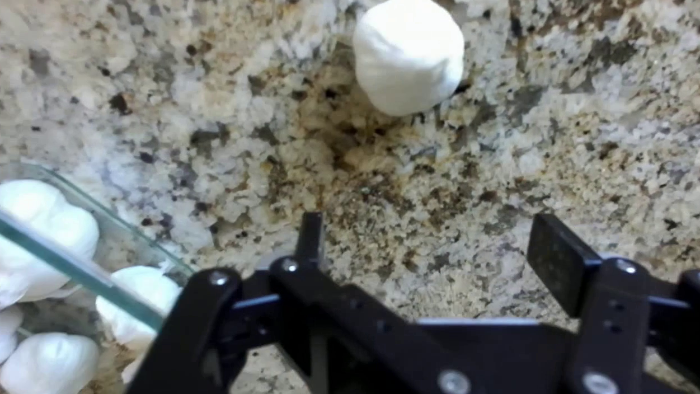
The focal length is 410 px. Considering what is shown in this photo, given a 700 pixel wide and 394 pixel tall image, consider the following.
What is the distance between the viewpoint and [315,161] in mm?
215

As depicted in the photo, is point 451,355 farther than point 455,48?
No

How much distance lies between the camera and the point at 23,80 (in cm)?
19.3

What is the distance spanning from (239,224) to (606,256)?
0.720ft

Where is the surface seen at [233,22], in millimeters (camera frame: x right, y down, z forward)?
(-52, -78, 183)

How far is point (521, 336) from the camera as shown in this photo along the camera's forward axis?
91 mm

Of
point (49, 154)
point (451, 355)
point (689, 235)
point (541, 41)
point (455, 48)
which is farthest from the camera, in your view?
point (689, 235)

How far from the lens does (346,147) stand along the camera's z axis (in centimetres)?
21.2

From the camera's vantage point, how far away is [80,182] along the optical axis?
0.218m

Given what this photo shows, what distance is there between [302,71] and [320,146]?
3.8 cm

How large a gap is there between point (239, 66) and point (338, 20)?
0.051 m

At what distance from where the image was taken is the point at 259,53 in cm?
18.9

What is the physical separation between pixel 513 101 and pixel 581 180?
6.3cm

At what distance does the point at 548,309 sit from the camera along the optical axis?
26.7cm

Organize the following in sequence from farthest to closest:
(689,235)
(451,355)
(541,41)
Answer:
(689,235), (541,41), (451,355)

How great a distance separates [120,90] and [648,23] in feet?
0.812

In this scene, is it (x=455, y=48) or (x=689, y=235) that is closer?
(x=455, y=48)

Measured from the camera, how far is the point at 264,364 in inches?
11.28

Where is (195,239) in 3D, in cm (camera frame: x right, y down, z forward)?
(-8.9, 2.5, 23.7)

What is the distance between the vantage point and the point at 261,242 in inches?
9.40

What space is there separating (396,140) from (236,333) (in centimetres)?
13.2

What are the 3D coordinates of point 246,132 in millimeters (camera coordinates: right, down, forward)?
(-52, -32, 207)

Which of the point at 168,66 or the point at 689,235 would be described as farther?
the point at 689,235
